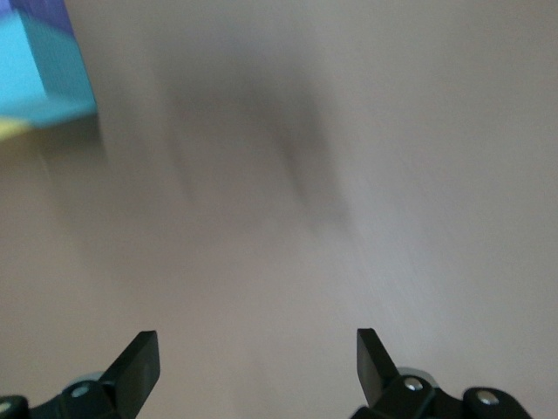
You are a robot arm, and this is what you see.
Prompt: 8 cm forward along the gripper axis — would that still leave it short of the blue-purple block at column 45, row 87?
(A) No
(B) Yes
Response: (B) Yes

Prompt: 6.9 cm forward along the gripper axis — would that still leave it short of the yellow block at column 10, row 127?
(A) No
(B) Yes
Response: (B) Yes

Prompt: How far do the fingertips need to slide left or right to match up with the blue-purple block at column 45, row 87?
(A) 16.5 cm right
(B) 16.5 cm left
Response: (B) 16.5 cm left

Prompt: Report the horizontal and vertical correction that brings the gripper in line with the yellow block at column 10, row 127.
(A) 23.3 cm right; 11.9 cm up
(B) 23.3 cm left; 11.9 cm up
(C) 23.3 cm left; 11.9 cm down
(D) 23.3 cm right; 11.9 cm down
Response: (B) 23.3 cm left; 11.9 cm up

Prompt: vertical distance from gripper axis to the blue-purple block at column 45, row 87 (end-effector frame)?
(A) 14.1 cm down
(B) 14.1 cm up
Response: (B) 14.1 cm up

